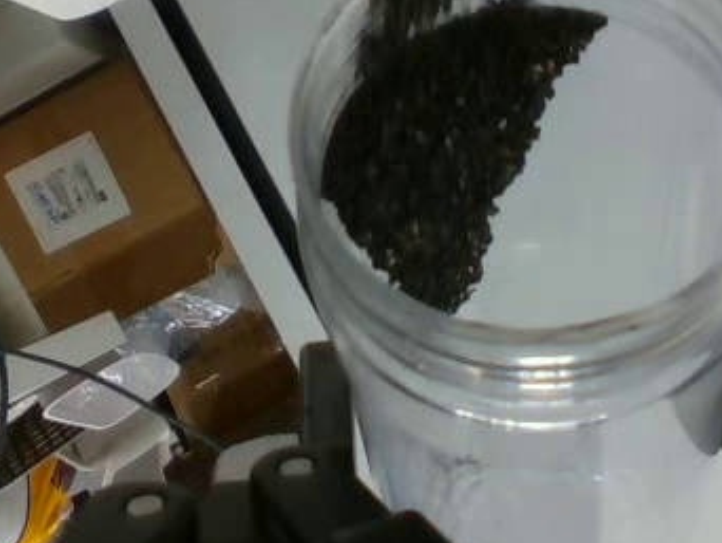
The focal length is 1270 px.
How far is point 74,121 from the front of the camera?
1.319 m

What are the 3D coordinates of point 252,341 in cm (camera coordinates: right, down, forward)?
(-15.2, 9.8, 178.7)

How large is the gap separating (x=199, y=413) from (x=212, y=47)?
0.871 m

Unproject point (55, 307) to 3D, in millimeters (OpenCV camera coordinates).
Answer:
(-323, 38, 1350)

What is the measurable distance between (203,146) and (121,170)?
21.2cm

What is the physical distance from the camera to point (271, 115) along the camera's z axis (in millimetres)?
1091

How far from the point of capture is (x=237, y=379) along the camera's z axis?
1826 mm

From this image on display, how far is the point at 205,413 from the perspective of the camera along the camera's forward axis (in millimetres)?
1853

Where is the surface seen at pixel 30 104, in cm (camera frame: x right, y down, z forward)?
(-34.3, -17.4, 132.0)

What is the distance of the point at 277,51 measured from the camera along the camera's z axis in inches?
42.54

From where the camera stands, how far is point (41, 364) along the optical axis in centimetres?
99.7

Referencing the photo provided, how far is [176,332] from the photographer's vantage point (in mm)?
1457

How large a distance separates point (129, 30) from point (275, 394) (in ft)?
2.513

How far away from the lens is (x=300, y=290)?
3.679 ft

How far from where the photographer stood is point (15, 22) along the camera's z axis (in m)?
1.158
